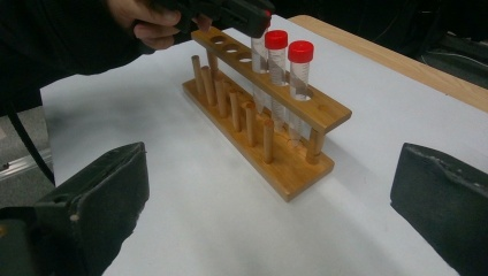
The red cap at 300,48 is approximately 2 cm in width.
